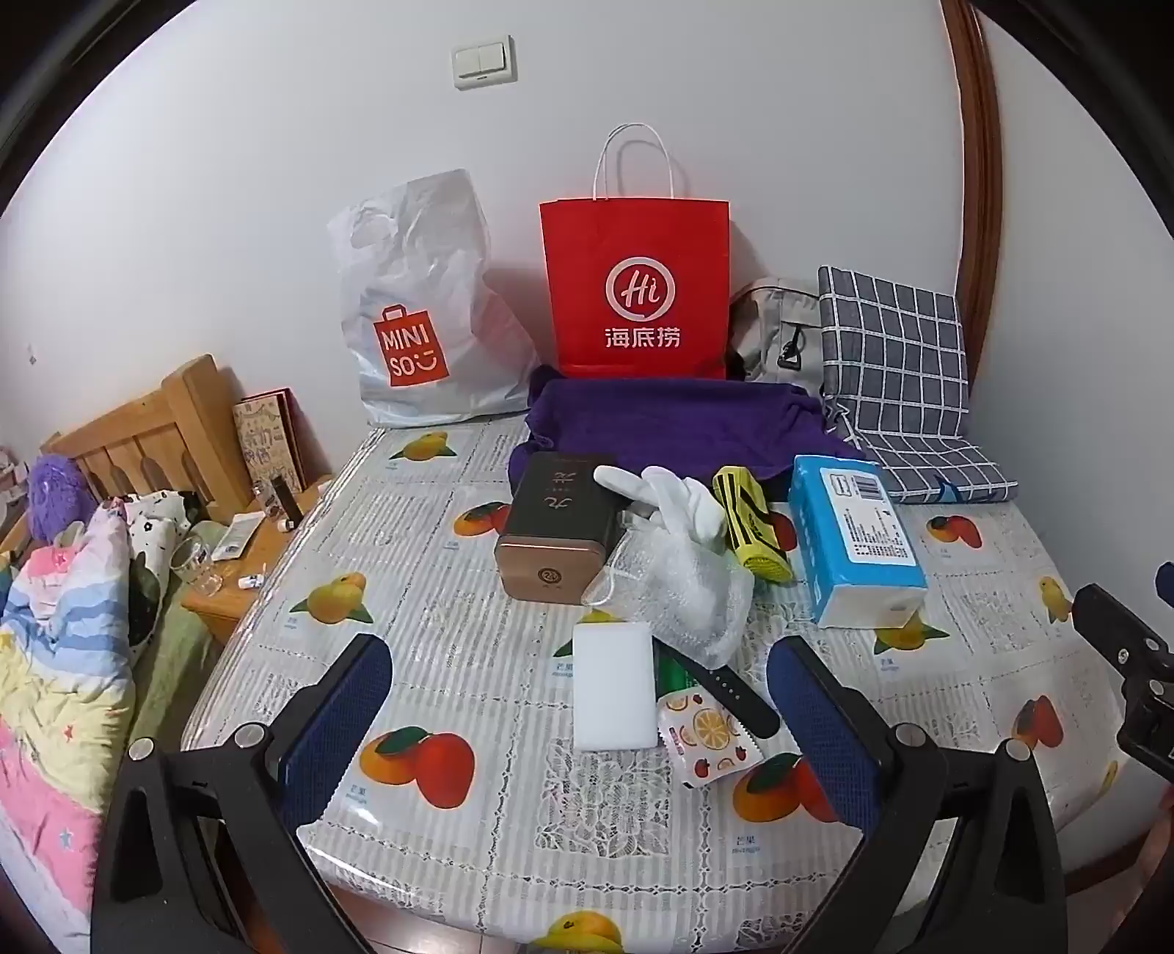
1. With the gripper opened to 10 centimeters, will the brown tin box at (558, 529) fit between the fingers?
yes
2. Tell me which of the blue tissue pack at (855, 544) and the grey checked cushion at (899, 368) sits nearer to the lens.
The blue tissue pack, I think.
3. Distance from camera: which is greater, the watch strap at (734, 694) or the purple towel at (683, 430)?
I think the purple towel.
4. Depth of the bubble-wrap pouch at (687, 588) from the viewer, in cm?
About 30.1 centimeters.
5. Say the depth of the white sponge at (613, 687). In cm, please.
It's 25.4 centimeters away.
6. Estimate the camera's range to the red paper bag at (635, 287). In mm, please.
The camera is 503 millimeters from the red paper bag at (635, 287).
